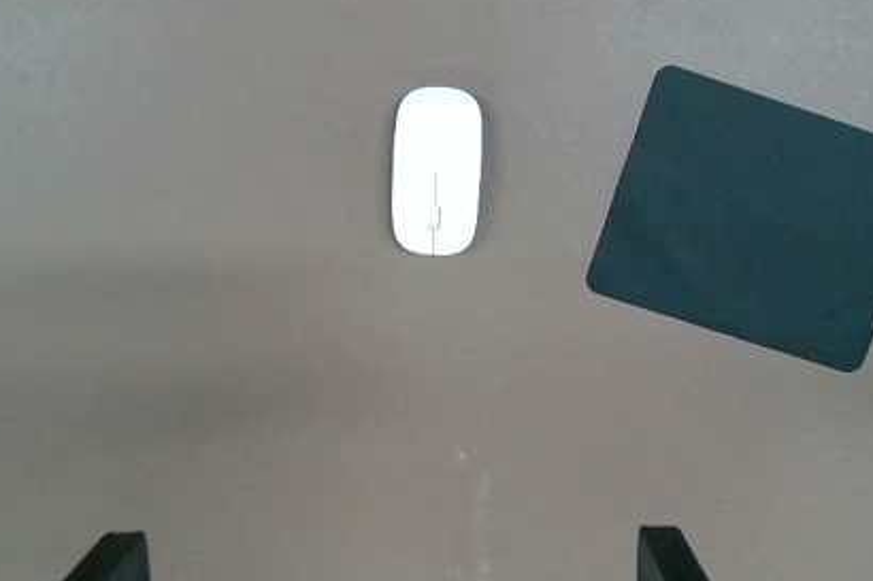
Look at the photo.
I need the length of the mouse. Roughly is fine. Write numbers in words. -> eleven centimetres
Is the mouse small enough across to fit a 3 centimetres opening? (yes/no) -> no
